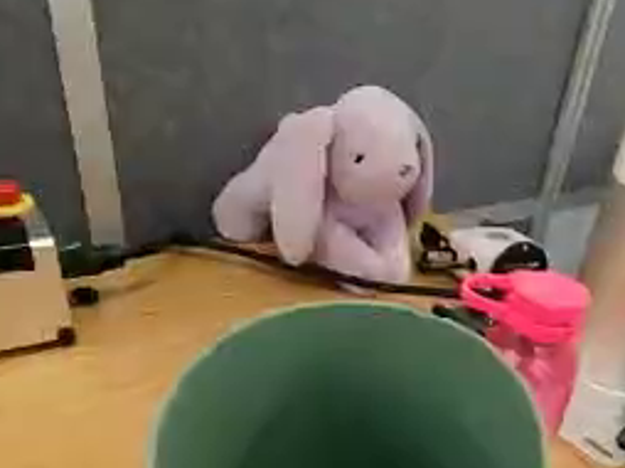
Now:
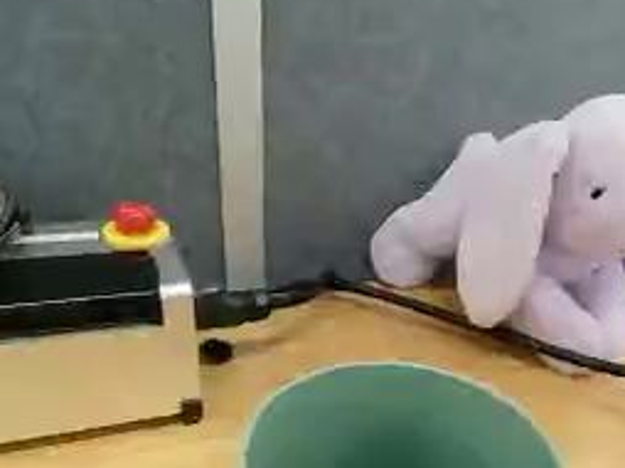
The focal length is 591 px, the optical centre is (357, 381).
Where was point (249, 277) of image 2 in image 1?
[110, 237]
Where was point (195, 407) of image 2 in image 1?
[69, 334]
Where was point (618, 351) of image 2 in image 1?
[398, 275]
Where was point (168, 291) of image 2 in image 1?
[36, 245]
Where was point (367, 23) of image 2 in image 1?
[184, 27]
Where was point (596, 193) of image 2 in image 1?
[358, 159]
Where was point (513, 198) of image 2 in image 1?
[301, 164]
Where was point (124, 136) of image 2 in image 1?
out of view
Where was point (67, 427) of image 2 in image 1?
out of view
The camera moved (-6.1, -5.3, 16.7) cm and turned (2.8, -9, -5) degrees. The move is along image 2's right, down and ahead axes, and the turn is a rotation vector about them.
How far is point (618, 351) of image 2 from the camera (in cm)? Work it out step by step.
In image 1: (398, 275)
Lens distortion: small
Without the rotation = (398, 275) rotated by (-2.8, 9, 5) degrees = (500, 310)
Disparity in x = 500 − 618 = -118 px
Pixels from centre = 500 − 357 = 143 px
Depth = (focal length × move right − pixels from centre × move ahead) / disparity = (591 × (-6.1) − 143 × 16.7) / (-118) = (-3605.1 − 2388.1) / (-118) = -5993.2 / (-118) = 50.8 cm
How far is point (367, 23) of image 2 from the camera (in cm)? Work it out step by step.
In image 1: (184, 27)
Lens distortion: small
Without the rotation = (184, 27) rotated by (-2.8, 9, 5) degrees = (312, 65)
Disparity in x = 312 − 367 = -55 px
Pixels from centre = 312 − 357 = -45 px
Depth = (focal length × move right − pixels from centre × move ahead) / disparity = (591 × (-6.1) − (-45) × 16.7) / (-55) = (-3605.1 − (-751.5)) / (-55) = -2853.6 / (-55) = 51.9 cm
